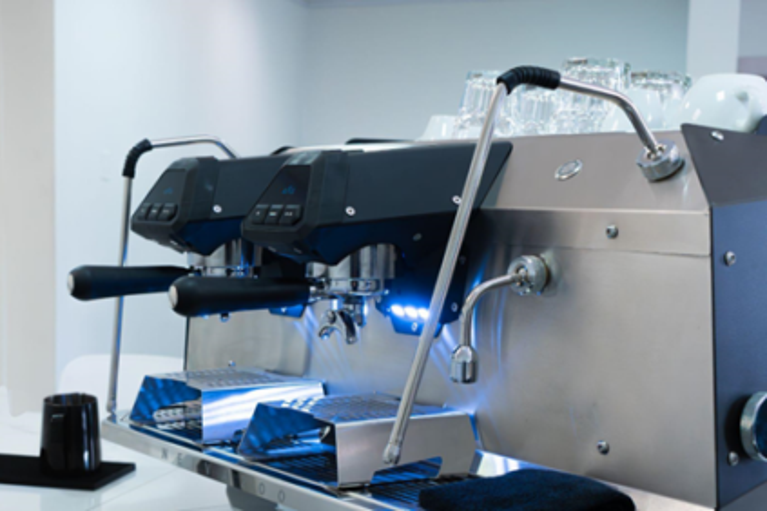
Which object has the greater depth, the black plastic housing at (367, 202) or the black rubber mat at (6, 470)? the black rubber mat
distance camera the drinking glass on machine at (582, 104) 1.48 metres
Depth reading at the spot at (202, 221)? 1.52 metres
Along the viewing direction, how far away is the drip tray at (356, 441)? 1.26 metres
